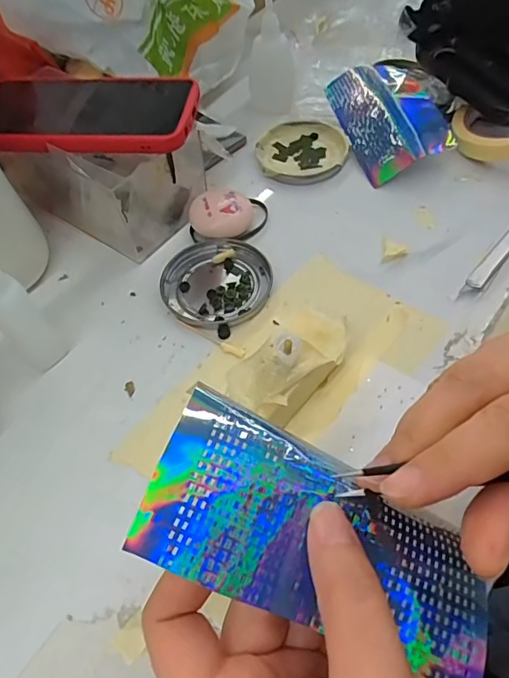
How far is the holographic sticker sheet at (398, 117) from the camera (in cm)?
43.2
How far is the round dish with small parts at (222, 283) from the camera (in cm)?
35.6
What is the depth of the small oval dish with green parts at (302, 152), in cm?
43.4
